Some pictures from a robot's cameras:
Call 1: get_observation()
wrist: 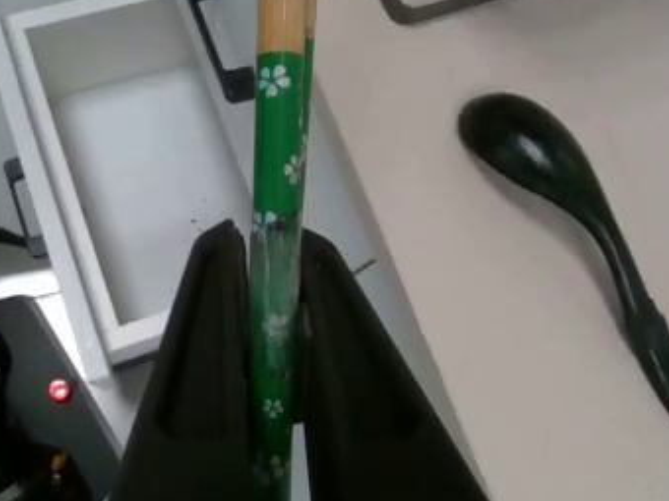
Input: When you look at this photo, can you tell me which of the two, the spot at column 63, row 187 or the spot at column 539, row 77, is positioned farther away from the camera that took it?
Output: spot at column 63, row 187
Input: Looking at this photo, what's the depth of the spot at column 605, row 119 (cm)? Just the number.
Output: 29.9
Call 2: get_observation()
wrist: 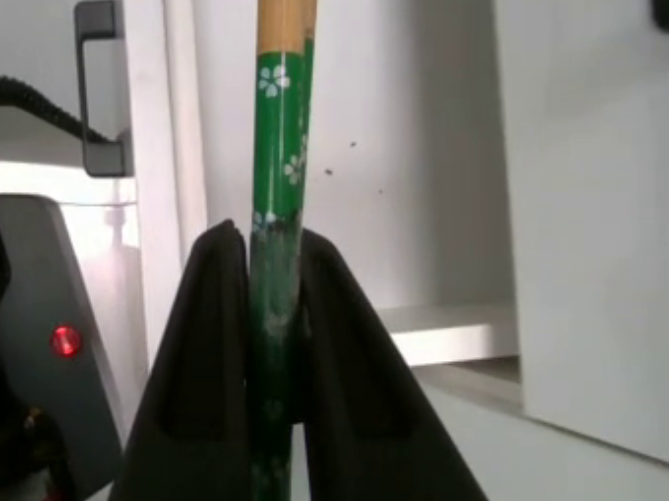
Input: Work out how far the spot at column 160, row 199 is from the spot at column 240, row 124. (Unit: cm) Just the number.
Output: 17.5
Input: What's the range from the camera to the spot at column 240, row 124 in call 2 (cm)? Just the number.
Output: 42.6
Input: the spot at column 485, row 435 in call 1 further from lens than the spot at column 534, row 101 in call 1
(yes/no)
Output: no
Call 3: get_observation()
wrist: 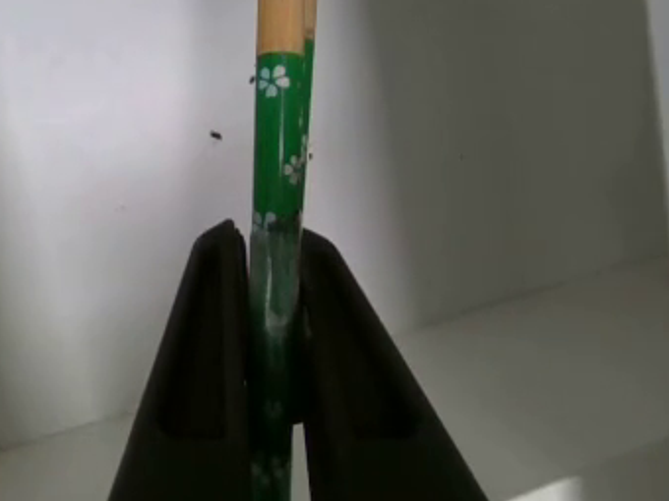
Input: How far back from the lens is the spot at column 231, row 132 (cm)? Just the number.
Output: 23.9
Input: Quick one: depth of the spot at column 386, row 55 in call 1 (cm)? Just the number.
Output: 27.8
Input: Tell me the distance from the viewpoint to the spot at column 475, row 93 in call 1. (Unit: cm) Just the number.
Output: 28.5
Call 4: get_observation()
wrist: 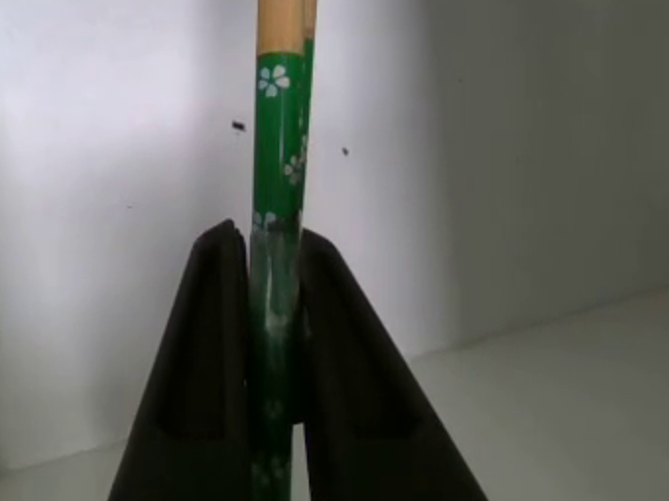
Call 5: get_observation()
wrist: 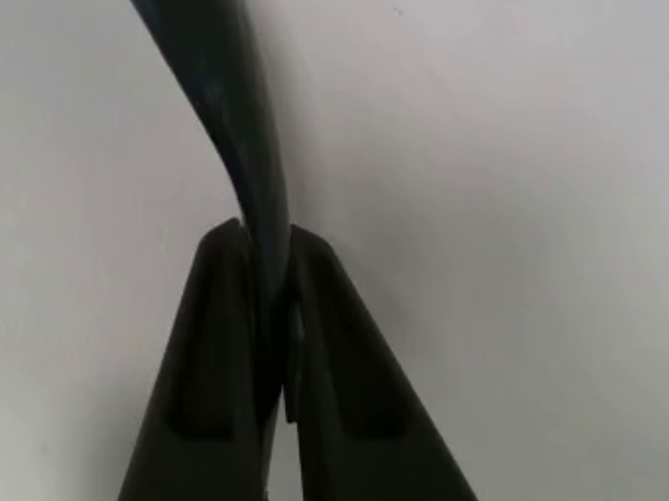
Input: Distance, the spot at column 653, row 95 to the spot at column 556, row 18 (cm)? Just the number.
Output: 2.1
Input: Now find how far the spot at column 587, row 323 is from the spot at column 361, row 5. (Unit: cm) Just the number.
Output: 6.4
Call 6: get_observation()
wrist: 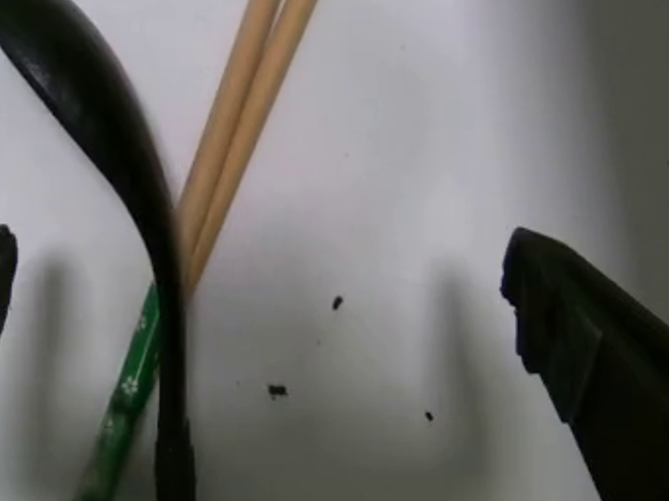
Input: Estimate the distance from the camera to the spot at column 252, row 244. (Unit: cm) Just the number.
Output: 15.3
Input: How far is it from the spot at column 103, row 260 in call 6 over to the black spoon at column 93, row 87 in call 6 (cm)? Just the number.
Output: 4.0
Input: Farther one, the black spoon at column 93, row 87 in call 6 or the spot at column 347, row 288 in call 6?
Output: spot at column 347, row 288 in call 6
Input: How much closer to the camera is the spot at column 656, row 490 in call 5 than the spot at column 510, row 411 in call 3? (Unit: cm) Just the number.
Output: 7.9
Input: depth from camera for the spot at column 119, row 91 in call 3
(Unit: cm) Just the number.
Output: 22.5
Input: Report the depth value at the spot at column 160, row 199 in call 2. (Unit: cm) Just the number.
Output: 26.3
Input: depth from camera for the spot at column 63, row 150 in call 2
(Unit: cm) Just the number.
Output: 52.3
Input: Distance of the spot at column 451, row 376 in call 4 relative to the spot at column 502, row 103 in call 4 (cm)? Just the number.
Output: 9.7
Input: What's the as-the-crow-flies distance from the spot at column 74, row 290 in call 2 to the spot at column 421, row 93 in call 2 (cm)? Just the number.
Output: 31.7
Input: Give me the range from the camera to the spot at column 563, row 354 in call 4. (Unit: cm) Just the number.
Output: 23.4
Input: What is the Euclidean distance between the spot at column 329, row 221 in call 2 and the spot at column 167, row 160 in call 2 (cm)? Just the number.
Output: 18.8
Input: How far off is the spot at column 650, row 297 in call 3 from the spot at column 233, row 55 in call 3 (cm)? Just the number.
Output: 18.1
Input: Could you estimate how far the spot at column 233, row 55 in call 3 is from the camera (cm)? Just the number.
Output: 23.5
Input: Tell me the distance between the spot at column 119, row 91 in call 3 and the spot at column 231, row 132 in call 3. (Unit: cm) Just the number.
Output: 4.4
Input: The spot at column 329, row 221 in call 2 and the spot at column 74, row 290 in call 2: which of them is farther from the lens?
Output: spot at column 74, row 290 in call 2
